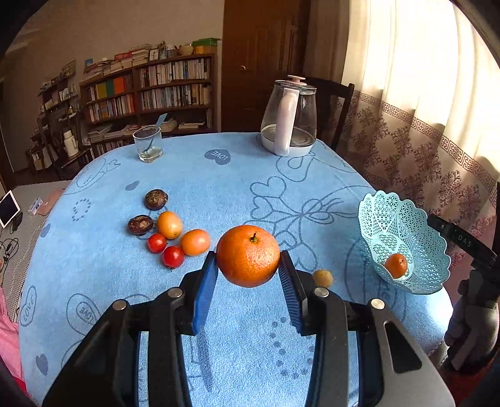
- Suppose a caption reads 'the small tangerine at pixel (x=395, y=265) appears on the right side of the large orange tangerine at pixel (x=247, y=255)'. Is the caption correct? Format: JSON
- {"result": "yes"}
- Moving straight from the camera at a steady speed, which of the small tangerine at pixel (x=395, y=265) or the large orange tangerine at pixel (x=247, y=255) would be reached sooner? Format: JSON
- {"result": "the large orange tangerine"}
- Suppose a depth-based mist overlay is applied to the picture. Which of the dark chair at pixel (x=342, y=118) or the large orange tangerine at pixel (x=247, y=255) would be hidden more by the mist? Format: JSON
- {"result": "the dark chair"}
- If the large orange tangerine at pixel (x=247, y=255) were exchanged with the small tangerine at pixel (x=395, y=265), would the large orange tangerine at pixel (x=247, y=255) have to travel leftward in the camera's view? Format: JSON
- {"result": "no"}
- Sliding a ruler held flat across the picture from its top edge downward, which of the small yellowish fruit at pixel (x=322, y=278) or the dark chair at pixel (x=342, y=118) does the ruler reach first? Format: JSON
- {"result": "the dark chair"}
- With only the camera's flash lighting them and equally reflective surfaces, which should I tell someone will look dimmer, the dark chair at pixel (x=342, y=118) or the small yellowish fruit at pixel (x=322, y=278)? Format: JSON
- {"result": "the dark chair"}
